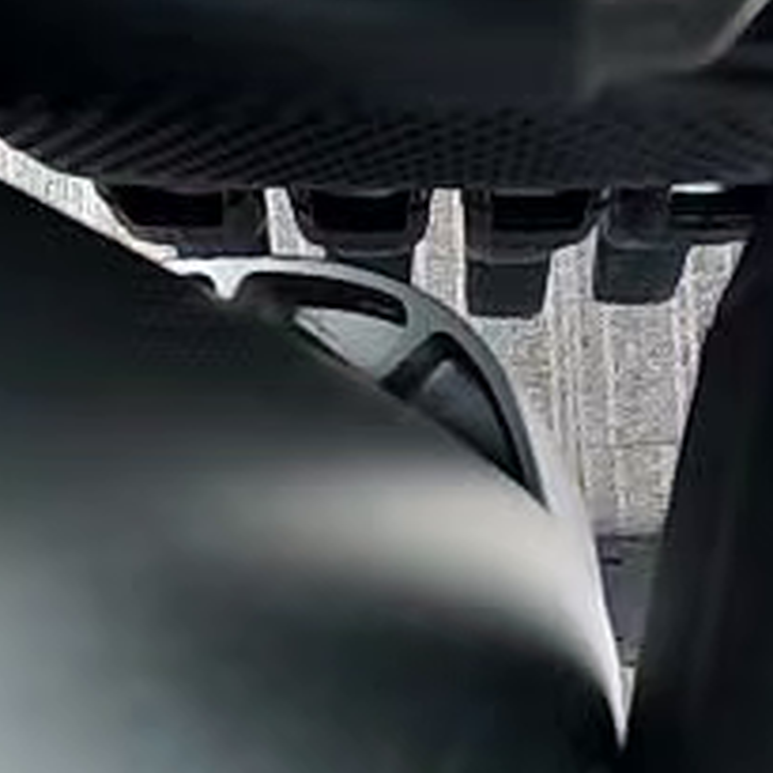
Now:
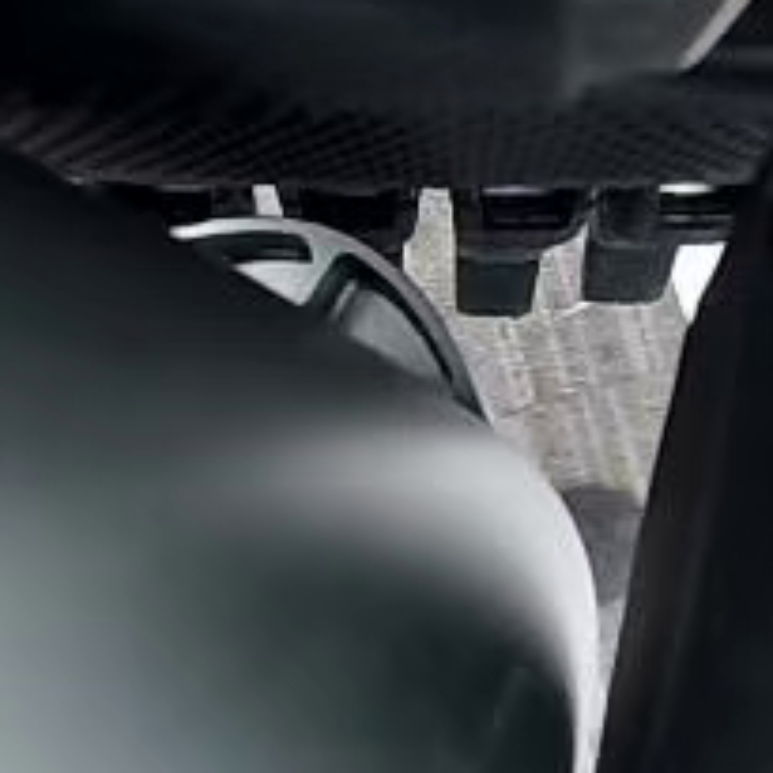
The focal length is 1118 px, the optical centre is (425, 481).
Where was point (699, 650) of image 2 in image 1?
on the gripper
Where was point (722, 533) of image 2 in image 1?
on the gripper
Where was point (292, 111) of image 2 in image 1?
on the gripper
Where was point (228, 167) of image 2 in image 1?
on the gripper
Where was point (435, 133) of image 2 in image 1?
on the gripper
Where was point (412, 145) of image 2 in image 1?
on the gripper
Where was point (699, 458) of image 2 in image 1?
on the gripper
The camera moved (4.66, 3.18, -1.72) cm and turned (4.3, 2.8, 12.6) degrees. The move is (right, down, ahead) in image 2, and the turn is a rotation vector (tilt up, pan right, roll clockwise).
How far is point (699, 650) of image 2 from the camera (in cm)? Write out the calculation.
In image 1: it moves with the camera, so can't triangulate
Depth by eye ≈ 6.0 cm
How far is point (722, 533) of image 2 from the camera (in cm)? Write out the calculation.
In image 1: it moves with the camera, so can't triangulate
Depth by eye ≈ 5.8 cm
